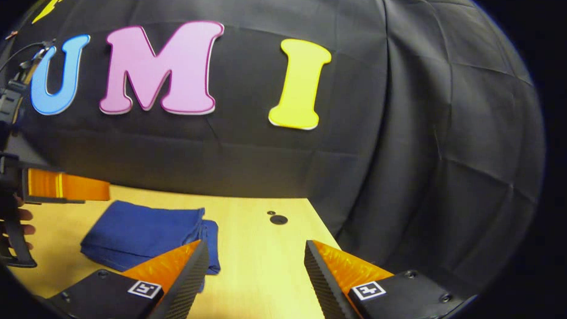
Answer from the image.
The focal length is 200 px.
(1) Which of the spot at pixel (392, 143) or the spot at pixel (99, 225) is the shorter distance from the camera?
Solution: The spot at pixel (99, 225)
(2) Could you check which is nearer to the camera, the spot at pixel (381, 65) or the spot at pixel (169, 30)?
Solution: The spot at pixel (169, 30)
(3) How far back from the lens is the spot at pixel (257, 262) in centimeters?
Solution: 38.1 centimeters
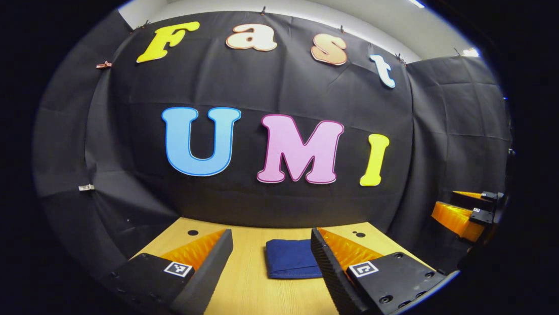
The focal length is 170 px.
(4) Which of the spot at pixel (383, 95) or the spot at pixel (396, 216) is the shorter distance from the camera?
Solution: The spot at pixel (383, 95)
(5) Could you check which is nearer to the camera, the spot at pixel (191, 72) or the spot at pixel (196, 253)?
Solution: The spot at pixel (196, 253)
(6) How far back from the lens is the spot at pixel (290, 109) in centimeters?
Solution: 60.4 centimeters
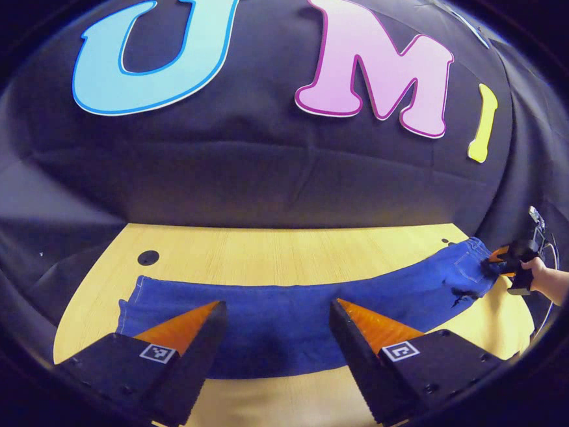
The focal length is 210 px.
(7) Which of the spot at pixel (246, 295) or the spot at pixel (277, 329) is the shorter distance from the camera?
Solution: The spot at pixel (277, 329)
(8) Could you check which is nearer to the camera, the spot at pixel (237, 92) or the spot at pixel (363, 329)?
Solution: The spot at pixel (363, 329)
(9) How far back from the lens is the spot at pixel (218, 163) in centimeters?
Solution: 34.3 centimeters
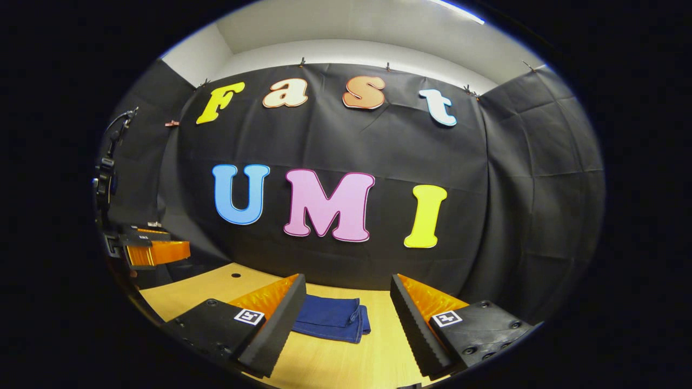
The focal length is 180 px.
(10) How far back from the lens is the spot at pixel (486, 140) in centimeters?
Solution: 73.1 centimeters
